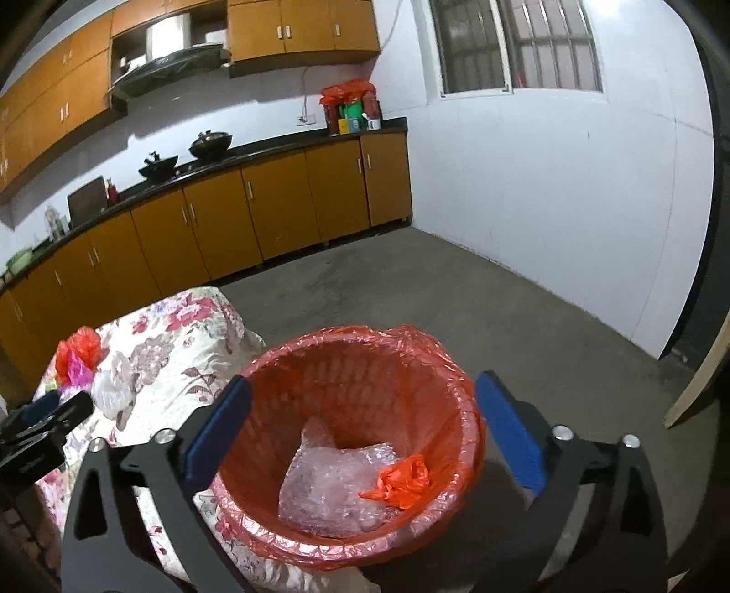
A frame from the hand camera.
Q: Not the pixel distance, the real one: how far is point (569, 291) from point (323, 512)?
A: About 136.3 centimetres.
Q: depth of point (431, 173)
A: About 173.5 centimetres.
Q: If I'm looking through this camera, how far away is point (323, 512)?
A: About 26.8 centimetres.
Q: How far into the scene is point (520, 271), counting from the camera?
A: About 136.6 centimetres.
